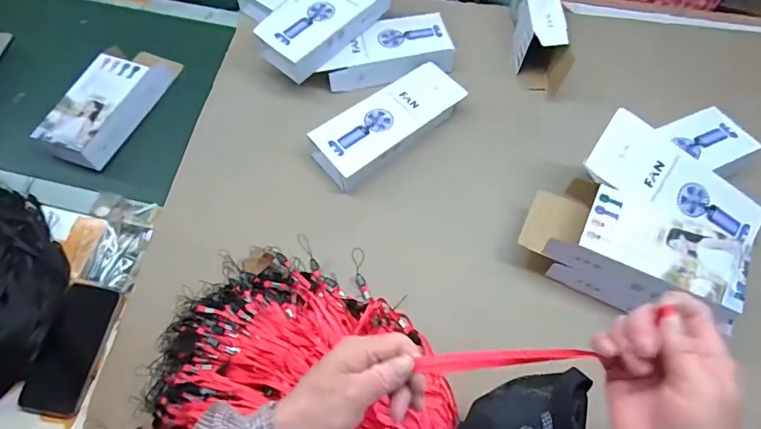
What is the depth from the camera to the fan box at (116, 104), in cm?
78.0
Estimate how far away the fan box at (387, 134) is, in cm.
74.4
